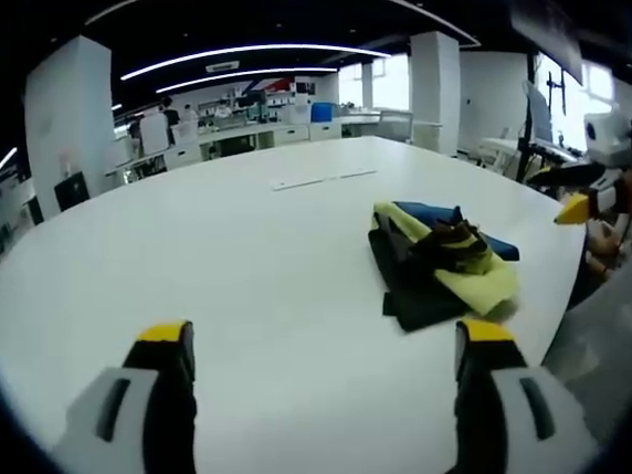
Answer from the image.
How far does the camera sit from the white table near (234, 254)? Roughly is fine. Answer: 329mm.
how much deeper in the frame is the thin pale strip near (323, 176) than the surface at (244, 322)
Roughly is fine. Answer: 391mm.
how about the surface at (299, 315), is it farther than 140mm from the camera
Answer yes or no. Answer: Yes.
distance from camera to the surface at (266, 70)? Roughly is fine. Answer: 5558mm.
